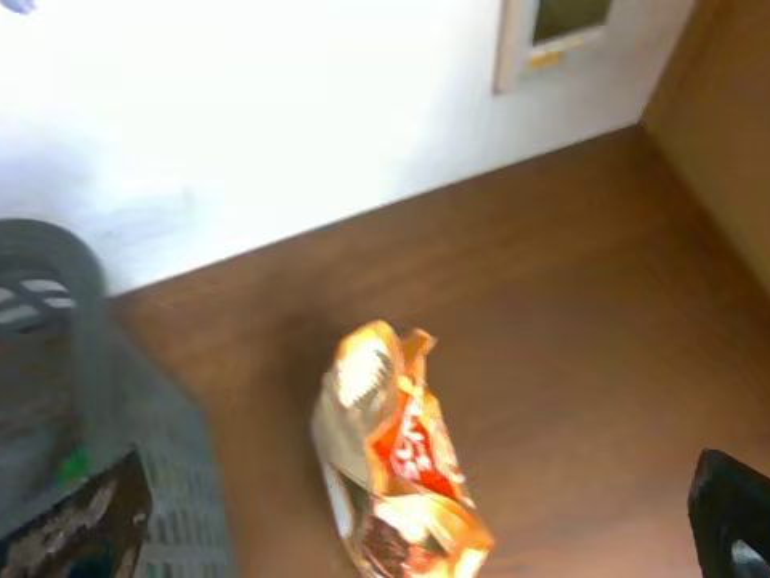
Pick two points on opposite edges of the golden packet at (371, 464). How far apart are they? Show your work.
Physical size ≈ 10.8 cm
Opposite edges: (326, 478), (449, 441)
Size in the image = √((449 - 326)² + (478 - 441)²) = 128 px
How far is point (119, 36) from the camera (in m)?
0.354
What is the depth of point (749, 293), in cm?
58.6
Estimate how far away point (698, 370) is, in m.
0.549
